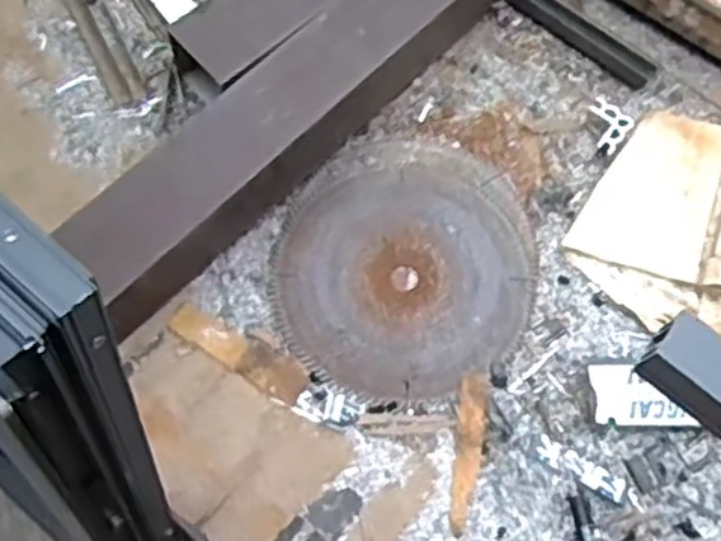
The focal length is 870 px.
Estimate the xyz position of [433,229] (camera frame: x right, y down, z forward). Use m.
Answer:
(0.070, -0.039, 0.828)

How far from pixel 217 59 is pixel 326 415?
342 millimetres

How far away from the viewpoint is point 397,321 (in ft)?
2.599

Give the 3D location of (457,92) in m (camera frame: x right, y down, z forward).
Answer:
(0.100, -0.184, 0.897)

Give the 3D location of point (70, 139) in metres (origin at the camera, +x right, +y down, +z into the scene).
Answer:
(-0.284, -0.129, 0.869)

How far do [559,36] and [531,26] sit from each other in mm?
35

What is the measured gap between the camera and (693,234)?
2.658ft

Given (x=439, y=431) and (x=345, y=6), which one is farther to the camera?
(x=345, y=6)

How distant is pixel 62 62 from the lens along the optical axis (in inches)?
35.59

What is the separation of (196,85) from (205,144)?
143 mm

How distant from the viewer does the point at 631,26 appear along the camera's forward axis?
0.905 metres

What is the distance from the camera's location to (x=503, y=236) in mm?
830

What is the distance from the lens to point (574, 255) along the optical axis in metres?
0.822

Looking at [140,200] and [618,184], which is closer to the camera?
[140,200]

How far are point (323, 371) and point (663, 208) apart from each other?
0.362 meters

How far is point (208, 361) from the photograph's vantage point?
768mm

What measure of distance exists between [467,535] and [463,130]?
0.396 meters

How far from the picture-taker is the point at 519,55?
913 mm

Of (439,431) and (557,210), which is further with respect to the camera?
(557,210)

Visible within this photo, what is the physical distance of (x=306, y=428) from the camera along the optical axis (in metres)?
0.753

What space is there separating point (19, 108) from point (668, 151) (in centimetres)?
64.4
